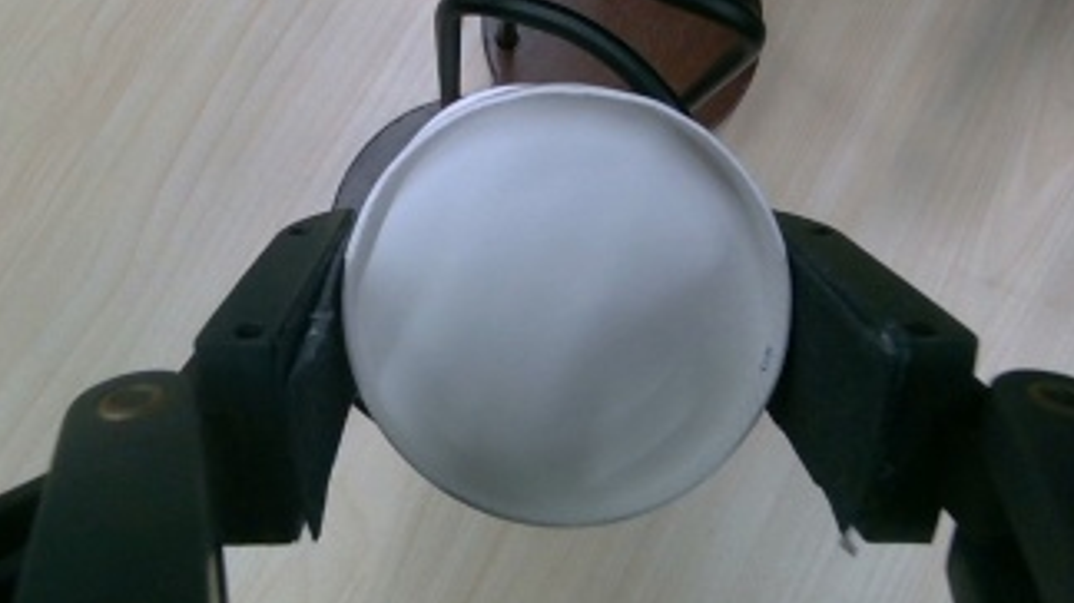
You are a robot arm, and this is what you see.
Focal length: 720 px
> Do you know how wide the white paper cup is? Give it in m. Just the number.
0.05
